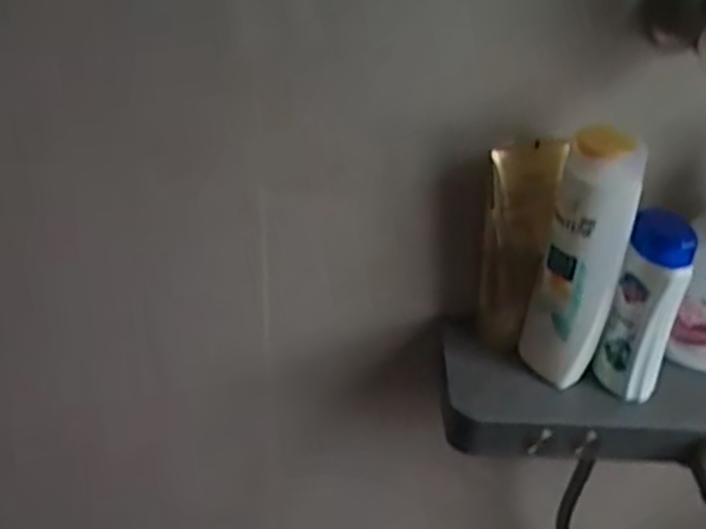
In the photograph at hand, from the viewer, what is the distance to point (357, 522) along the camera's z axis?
125.9 centimetres

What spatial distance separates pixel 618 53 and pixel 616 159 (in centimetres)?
12.8

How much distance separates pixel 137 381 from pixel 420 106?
0.513m

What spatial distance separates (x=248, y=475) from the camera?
46.89 inches

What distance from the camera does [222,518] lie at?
1226 mm

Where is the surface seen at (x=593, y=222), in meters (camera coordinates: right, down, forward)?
(0.177, -0.031, 0.597)

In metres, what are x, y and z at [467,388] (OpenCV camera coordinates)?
(0.099, 0.107, 0.700)

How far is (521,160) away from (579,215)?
0.067 metres

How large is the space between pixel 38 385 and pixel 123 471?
194mm

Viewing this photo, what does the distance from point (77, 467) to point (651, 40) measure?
0.919 meters

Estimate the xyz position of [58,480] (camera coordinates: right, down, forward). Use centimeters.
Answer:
(-40.5, 29.7, 113.9)

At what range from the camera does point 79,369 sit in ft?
3.405

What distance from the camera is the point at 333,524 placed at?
1.254 m

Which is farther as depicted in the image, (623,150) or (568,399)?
(568,399)

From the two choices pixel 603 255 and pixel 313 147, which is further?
pixel 313 147

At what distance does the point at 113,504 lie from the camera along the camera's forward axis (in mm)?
1179

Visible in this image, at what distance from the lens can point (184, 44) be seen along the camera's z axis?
1.819ft

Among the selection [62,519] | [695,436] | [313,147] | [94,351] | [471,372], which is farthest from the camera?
[62,519]

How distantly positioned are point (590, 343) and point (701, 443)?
120 mm

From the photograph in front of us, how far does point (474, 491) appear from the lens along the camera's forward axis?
1.255 m

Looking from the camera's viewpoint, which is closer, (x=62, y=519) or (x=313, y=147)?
(x=313, y=147)

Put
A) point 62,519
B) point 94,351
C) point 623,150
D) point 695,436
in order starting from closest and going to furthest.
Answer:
point 623,150 → point 695,436 → point 94,351 → point 62,519

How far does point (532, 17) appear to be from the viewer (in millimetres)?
780
